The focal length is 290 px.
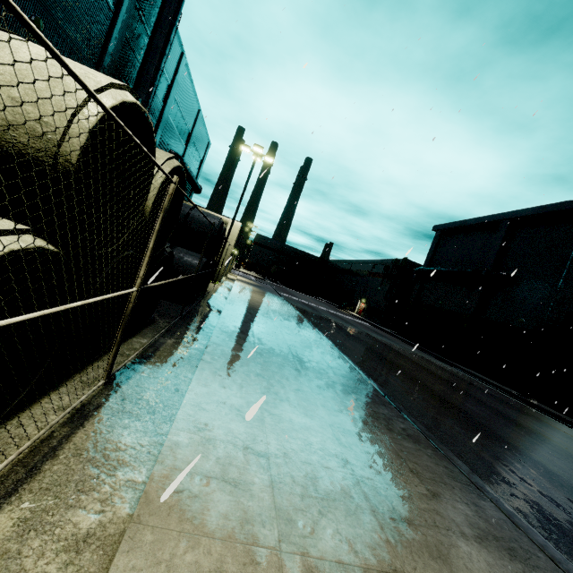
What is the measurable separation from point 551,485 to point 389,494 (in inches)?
241

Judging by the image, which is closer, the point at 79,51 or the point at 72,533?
the point at 72,533

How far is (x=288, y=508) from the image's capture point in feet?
9.58

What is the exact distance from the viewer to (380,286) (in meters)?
48.3

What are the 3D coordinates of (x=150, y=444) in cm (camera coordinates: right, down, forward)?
(-159, 185, 335)

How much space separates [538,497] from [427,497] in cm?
400

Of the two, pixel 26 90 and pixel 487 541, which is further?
pixel 487 541

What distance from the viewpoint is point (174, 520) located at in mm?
2359

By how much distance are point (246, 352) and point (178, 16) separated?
62.8 ft

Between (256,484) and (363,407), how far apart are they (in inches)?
160

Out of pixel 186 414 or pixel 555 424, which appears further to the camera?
pixel 555 424

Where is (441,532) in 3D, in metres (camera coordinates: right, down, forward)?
(1.84, 2.91, 3.39)

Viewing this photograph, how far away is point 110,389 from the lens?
4.05 metres

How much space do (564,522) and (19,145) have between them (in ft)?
31.6

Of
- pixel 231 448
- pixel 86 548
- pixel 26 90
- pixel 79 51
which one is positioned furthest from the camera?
pixel 79 51

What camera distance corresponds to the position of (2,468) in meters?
2.36

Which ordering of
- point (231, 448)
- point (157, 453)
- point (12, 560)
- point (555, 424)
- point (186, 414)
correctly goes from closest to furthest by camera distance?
1. point (12, 560)
2. point (157, 453)
3. point (231, 448)
4. point (186, 414)
5. point (555, 424)

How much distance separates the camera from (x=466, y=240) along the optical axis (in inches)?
1318

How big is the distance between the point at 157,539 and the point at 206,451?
44.1 inches

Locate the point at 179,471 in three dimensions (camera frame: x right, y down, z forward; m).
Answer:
(-1.07, 1.86, 2.88)

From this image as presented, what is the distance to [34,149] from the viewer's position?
7.93 ft

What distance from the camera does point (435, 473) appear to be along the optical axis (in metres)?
4.75

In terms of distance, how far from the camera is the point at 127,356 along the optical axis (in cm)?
517
